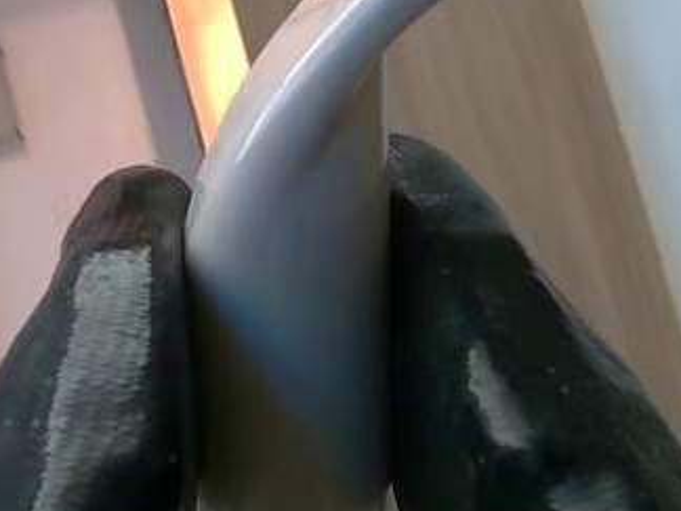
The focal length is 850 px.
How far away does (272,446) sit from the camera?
0.076 meters

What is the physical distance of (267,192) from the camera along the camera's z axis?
0.229 feet

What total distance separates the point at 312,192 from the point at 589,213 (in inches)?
39.75

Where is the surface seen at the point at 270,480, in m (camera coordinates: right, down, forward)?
(-0.007, 0.020, 0.077)

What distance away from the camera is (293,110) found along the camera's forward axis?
69 millimetres

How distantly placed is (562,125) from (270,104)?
101.2cm

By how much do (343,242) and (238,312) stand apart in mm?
11

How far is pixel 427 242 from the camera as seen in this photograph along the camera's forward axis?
0.233ft

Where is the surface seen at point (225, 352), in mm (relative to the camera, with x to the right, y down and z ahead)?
(-10, 8, 73)

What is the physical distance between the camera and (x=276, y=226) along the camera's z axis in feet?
0.230

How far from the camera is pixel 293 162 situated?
0.069 m

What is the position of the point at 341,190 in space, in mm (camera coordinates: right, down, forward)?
(0, -5, 71)

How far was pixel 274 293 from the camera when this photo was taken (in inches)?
2.82

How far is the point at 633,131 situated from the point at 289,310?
102.2 centimetres

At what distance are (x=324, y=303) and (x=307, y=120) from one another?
16 mm

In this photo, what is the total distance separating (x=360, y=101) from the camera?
0.231 ft

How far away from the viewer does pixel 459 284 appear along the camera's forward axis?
0.217ft
